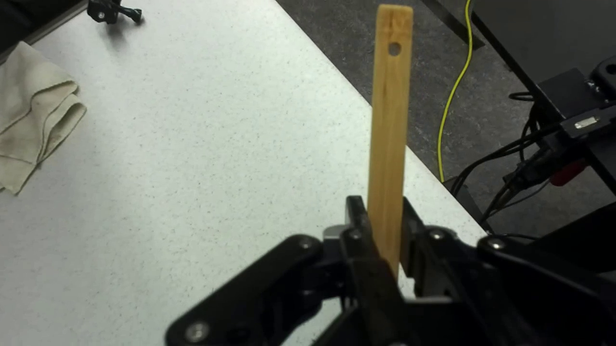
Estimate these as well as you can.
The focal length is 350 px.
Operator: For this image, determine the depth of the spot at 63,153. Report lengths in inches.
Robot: It's roughly 16.6 in from the lens.
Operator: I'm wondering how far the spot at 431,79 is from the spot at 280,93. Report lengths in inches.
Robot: My estimate is 44.7 in.
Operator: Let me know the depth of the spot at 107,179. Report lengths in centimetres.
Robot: Looks like 39.4 cm.
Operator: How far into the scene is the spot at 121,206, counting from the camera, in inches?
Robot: Looks like 14.8 in.
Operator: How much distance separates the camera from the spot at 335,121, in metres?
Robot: Roughly 0.356 m from the viewpoint.
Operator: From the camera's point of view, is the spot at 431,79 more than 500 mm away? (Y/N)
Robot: Y
